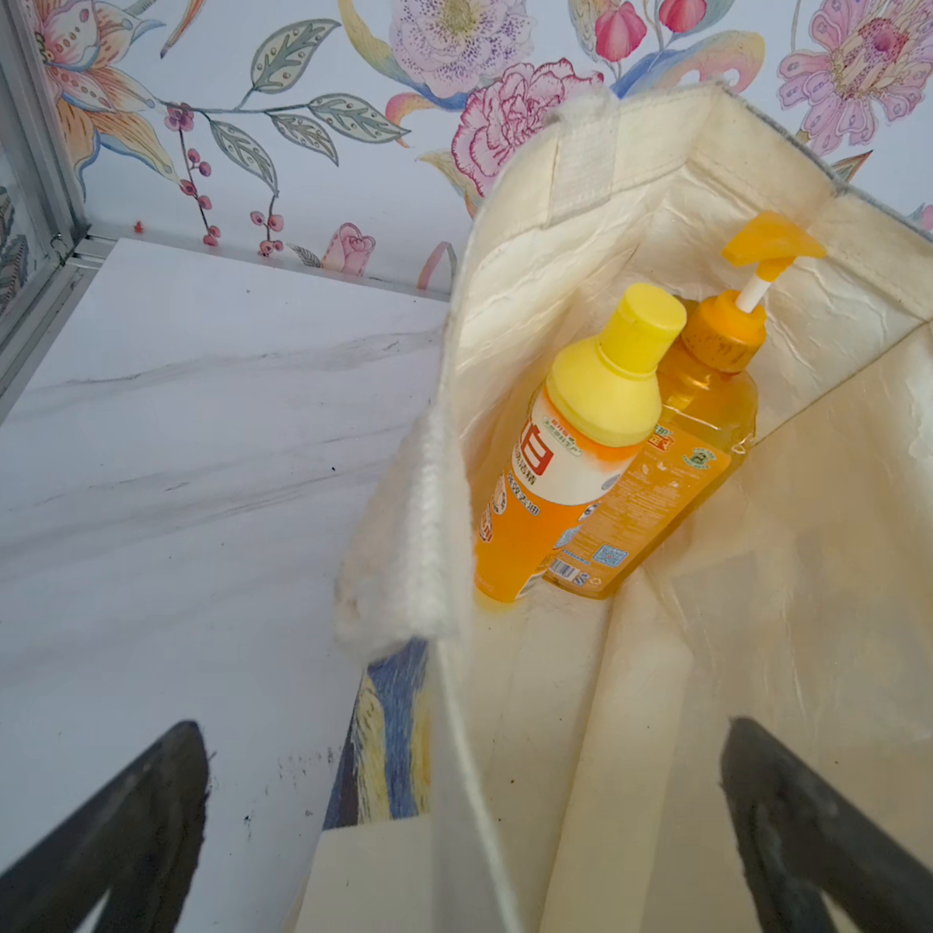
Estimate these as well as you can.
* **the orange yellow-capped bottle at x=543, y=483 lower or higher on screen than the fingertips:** higher
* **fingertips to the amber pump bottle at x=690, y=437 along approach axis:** 17.7 cm
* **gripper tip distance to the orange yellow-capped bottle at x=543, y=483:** 17.0 cm
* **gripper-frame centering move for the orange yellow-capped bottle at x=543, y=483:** right 3.7 cm; down 4.0 cm
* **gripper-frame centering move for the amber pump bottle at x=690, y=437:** right 11.2 cm; down 2.4 cm
